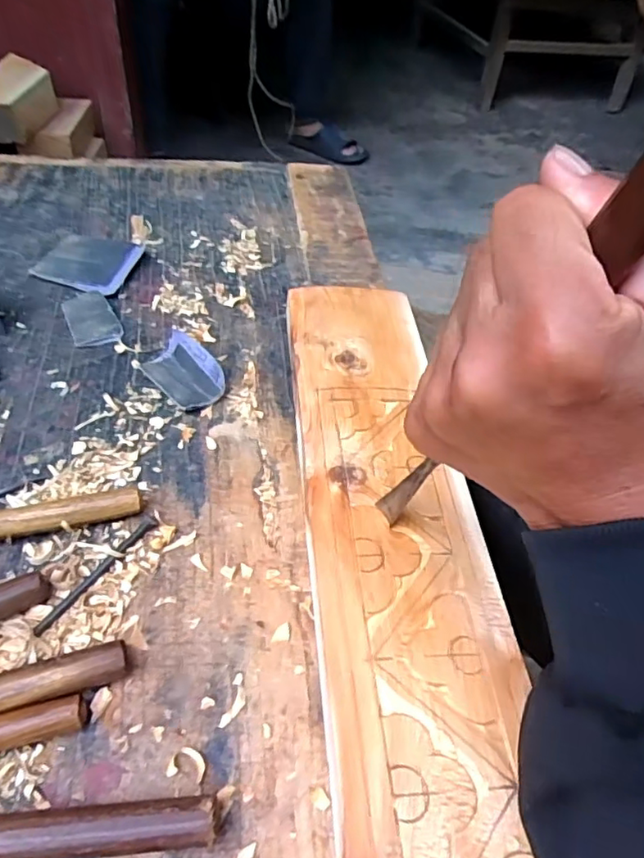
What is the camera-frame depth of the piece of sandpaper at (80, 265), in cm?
51.8
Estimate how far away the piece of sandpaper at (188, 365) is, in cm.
42.3
